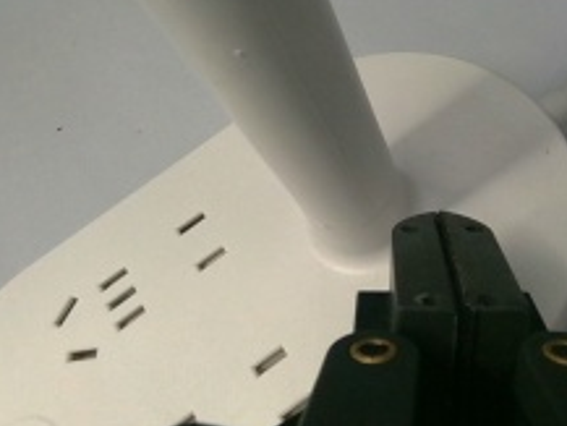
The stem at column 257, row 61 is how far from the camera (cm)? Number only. 7.7
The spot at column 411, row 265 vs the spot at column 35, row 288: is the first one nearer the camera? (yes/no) yes
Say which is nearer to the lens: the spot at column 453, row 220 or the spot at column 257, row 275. spot at column 453, row 220
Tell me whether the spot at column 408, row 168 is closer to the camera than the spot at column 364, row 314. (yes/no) no
